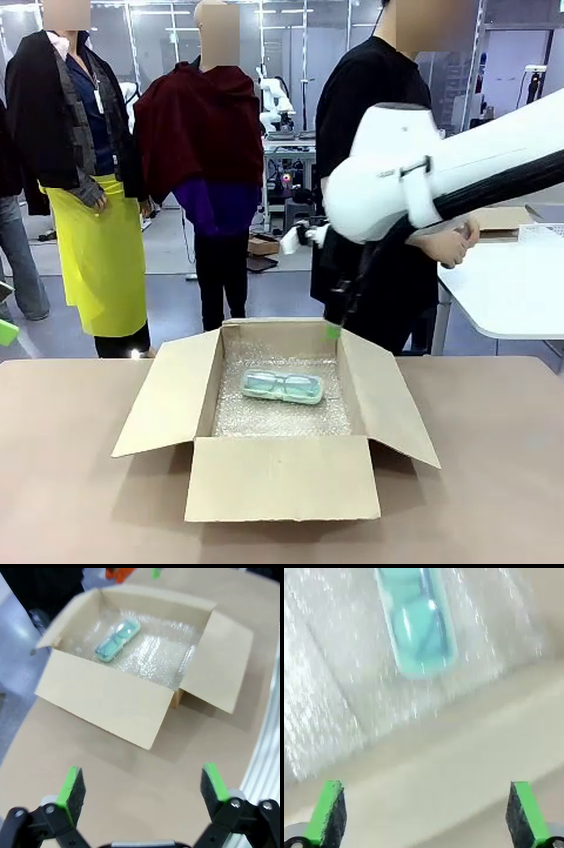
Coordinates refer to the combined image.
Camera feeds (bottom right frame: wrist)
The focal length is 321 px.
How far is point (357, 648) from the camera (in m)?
0.312
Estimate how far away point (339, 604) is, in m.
0.301
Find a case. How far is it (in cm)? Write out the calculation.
Location: (413, 598)
Endpoints: (383, 606), (445, 591)
Apparent span = sqrt((445 - 383)^2 + (606 - 591)^2) = 64 px
Real span: about 6.1 cm
Distance = focal length * real span / apparent span = 321 * 6.1 / 64 = 30.6 cm
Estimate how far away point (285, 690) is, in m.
0.309
